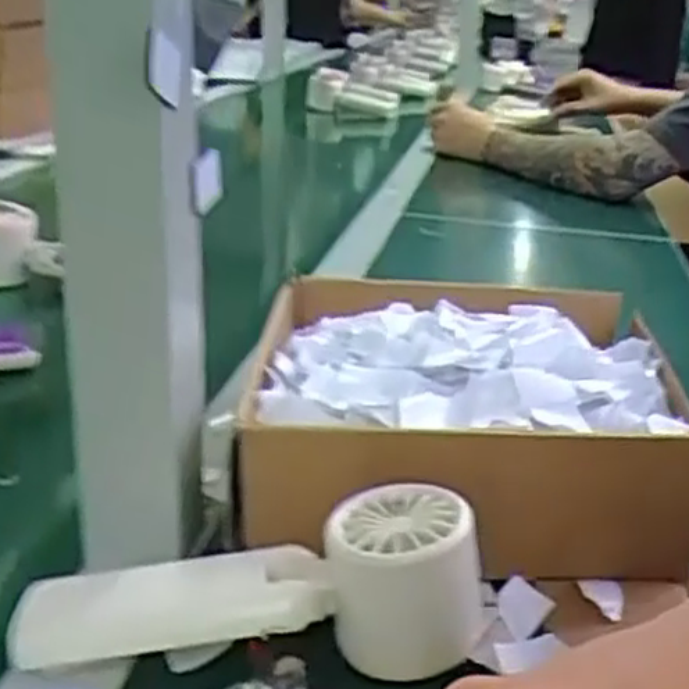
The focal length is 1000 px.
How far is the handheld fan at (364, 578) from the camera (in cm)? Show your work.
Edges: (21, 595), (482, 593)
True span ≈ 17.2 cm
Span in the image = √((482 - 21)² + (595 - 593)²) = 461 px
Distance = focal length · true span / span in the image = 1000 · 17.2 / 461 = 37.3 cm
